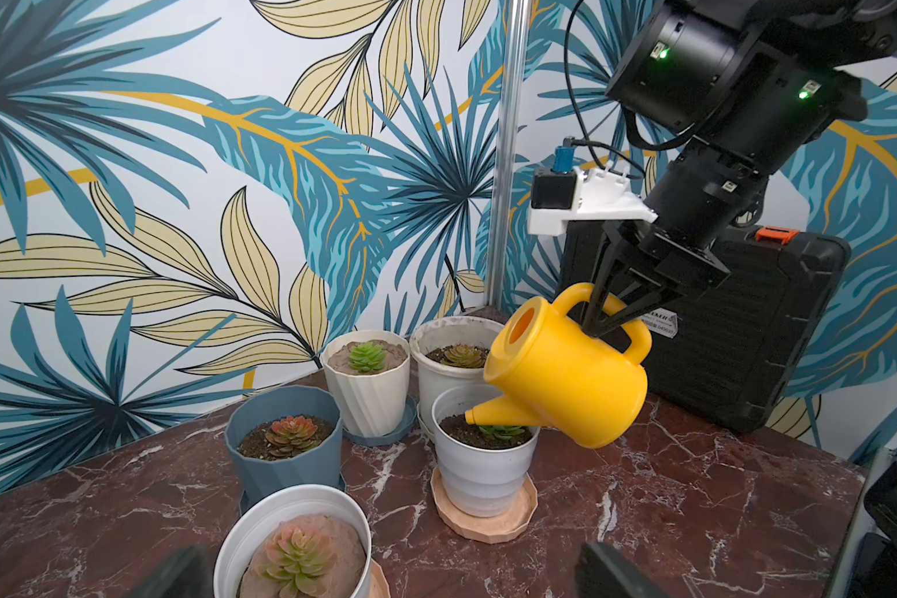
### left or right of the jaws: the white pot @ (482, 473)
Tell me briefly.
Going by the photo, right.

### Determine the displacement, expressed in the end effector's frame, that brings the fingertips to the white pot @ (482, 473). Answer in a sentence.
Move the gripper 102 mm right, 235 mm down and 262 mm forward.

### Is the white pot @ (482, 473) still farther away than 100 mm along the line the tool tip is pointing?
Yep

